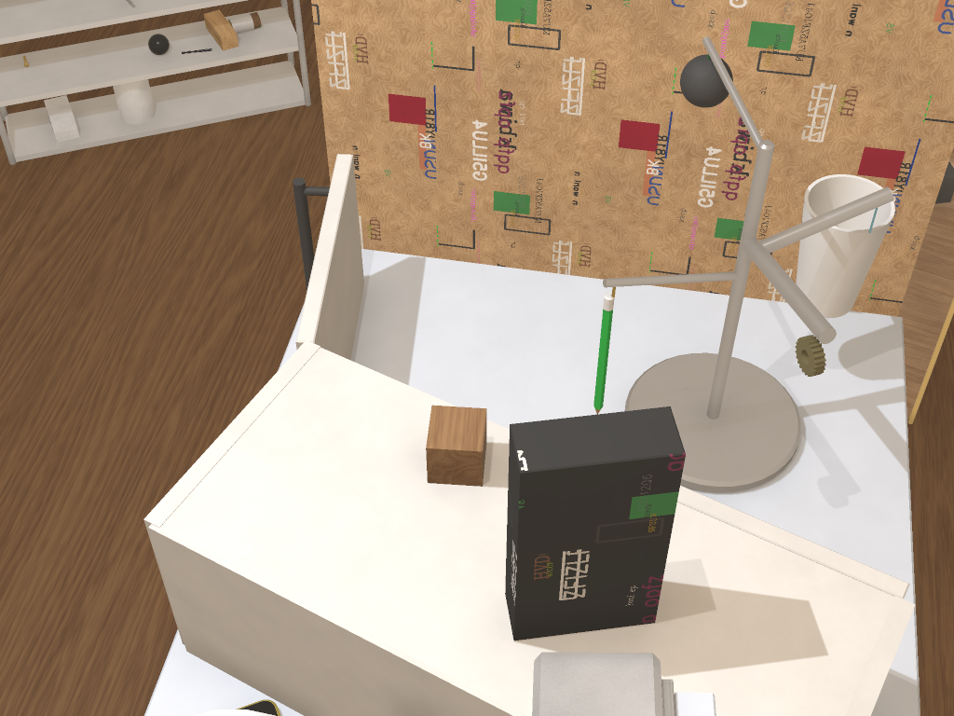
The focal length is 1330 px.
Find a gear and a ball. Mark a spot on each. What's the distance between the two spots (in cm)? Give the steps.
Gear: pixel (810, 355), depth ≈ 91.6 cm
Ball: pixel (703, 82), depth ≈ 99.4 cm
Gap in the image plane ≈ 21.3 cm
Depth gap = 99.4 − 91.6 = 7.8 cm
Total distance = √(gap in the image plane² + depth gap²) = √(21.3² + 7.8²) = 22.7 cm
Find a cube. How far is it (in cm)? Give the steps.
Position in the image: (456, 446)
Edge pixels: (453, 484), (458, 406)
Size in pixels = √((458 − 453)² + (484 − 406)²) = 78 px
Actual size ≈ 5.3 cm
Distance from the camera = focal length × actual size / size in pixels = 1330 × 5.3 / 78 = 90.4 cm
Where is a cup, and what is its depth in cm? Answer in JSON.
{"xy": [839, 250], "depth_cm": 104.9}
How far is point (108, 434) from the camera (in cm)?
224.6
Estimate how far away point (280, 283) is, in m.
2.49
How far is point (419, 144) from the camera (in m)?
1.28
